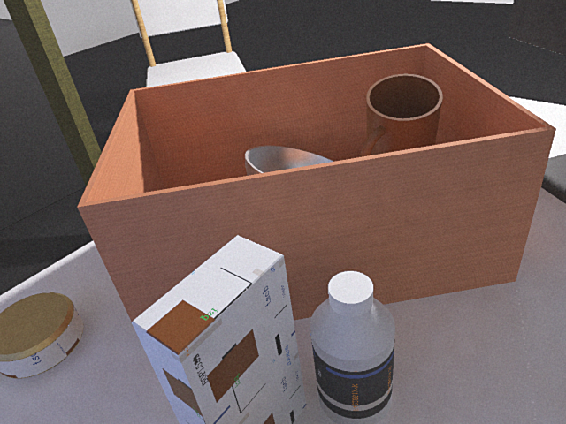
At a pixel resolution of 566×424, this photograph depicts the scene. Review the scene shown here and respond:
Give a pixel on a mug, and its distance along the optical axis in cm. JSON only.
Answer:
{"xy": [401, 104], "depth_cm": 49.3}

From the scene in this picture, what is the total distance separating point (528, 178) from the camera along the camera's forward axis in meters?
0.378

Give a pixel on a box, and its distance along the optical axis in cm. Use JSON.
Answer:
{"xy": [227, 340], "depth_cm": 25.0}

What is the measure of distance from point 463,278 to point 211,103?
1.190 feet

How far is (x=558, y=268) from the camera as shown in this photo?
458mm

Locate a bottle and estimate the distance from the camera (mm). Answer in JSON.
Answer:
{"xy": [353, 352], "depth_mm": 297}

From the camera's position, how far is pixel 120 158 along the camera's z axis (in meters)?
0.449

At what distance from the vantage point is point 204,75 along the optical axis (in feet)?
6.433

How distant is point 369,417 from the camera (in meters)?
0.340

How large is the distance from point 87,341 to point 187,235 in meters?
0.184

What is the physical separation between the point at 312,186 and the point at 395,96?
0.641 feet

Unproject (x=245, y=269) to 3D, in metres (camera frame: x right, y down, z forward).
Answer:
(-0.022, 0.034, 0.263)

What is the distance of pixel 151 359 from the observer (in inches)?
10.07

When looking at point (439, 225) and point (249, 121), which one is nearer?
point (439, 225)

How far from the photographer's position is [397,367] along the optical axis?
0.387m

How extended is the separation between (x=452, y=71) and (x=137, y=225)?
1.248ft

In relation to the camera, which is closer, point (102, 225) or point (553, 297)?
point (102, 225)

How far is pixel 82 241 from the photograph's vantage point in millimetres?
1840

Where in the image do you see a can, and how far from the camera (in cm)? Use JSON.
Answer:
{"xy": [38, 334], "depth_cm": 42.0}

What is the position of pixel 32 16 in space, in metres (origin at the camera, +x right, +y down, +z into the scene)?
(-0.703, -0.549, 1.243)

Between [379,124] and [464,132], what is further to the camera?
[464,132]
